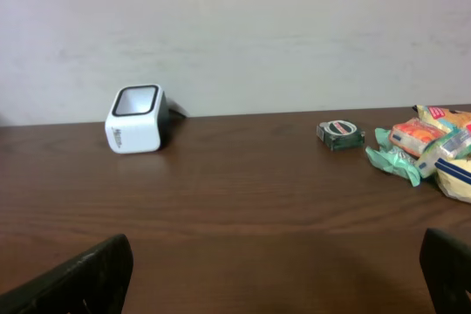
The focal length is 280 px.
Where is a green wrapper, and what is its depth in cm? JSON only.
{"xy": [391, 160], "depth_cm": 40.7}
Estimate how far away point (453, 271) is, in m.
0.08
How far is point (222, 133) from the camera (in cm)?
55.4
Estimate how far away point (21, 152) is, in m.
0.54
